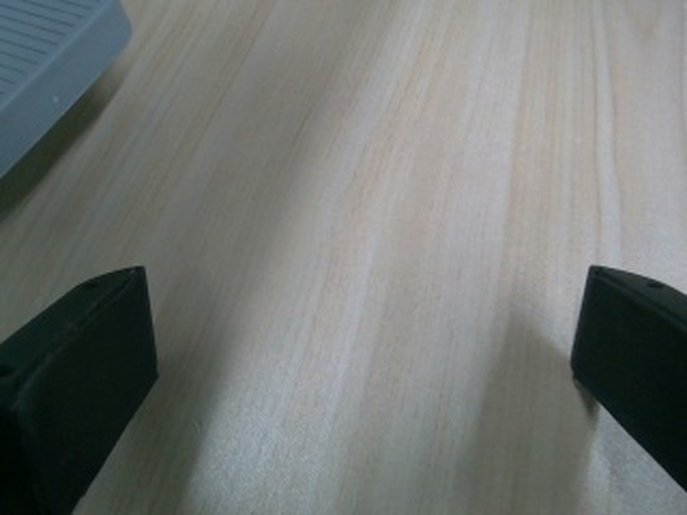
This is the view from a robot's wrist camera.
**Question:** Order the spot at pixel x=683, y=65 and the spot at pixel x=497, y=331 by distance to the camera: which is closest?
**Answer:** The spot at pixel x=497, y=331

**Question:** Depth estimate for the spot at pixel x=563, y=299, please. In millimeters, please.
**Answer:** Approximately 110mm

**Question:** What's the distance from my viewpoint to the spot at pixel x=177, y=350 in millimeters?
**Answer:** Approximately 99mm

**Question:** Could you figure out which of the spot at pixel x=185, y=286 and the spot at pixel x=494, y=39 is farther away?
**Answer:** The spot at pixel x=494, y=39

